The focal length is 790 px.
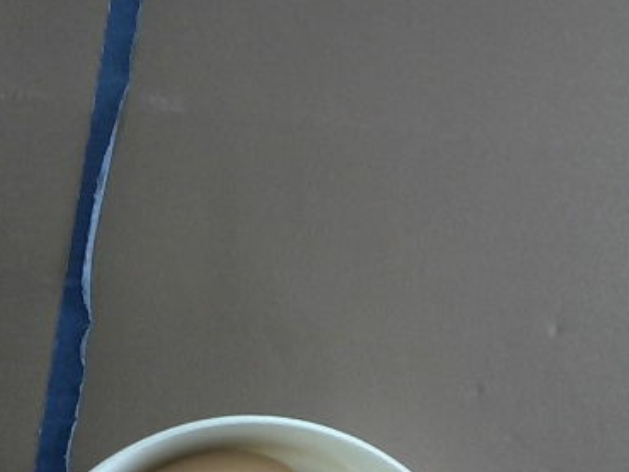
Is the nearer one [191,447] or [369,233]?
[191,447]

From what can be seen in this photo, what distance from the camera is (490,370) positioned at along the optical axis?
9.20 inches

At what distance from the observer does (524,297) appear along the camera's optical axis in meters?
0.238

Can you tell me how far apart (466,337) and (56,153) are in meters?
0.135

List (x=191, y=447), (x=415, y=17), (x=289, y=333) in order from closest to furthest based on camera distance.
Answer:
1. (x=191, y=447)
2. (x=289, y=333)
3. (x=415, y=17)

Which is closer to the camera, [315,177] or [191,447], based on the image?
[191,447]

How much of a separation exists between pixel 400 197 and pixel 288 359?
0.060 meters

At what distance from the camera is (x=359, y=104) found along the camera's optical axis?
247 mm

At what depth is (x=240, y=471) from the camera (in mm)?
195

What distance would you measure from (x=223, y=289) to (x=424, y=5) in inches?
4.35

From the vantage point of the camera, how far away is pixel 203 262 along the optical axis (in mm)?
236

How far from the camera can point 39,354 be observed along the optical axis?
0.229 m

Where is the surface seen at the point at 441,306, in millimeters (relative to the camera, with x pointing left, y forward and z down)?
(-38, 237, 21)

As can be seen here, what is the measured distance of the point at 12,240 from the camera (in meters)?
0.235

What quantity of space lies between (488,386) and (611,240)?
0.194ft

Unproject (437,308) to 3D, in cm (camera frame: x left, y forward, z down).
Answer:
(-3.7, 23.7, 2.2)

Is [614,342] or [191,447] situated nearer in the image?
[191,447]

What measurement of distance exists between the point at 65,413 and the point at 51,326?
26mm

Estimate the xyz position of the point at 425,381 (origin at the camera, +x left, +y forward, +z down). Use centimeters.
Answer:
(-3.3, 23.2, 4.3)

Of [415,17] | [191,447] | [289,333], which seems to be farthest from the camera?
[415,17]

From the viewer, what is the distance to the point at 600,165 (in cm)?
24.7

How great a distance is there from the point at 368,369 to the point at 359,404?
11 mm

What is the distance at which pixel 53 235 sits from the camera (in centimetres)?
23.6
